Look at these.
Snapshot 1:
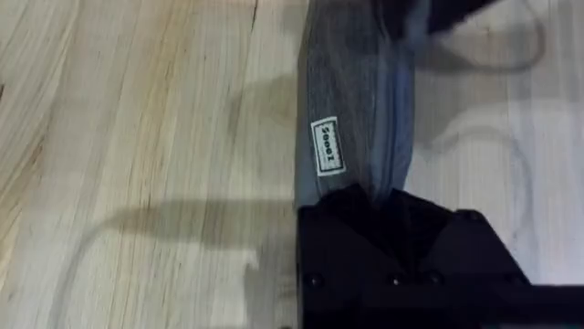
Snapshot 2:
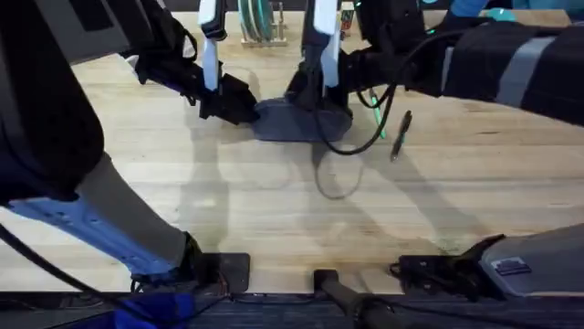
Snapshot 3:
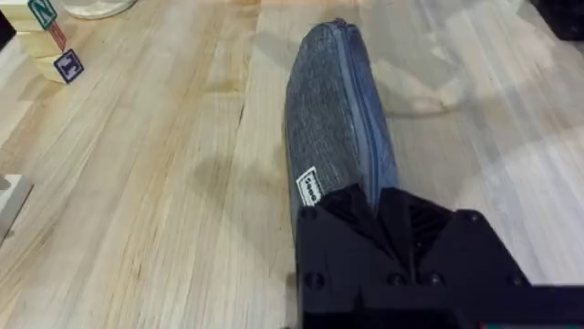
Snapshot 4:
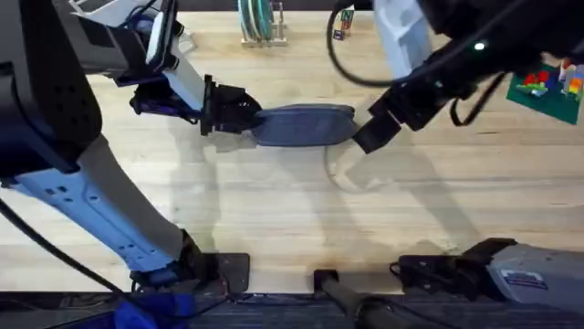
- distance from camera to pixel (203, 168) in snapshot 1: 24.9 centimetres
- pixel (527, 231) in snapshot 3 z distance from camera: 26.5 centimetres
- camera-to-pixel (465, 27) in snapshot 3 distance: 43.2 centimetres
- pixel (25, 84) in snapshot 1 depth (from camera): 24.7 centimetres
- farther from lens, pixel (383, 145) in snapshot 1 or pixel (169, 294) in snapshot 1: pixel (169, 294) in snapshot 1
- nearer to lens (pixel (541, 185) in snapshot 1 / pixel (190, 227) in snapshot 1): pixel (190, 227) in snapshot 1
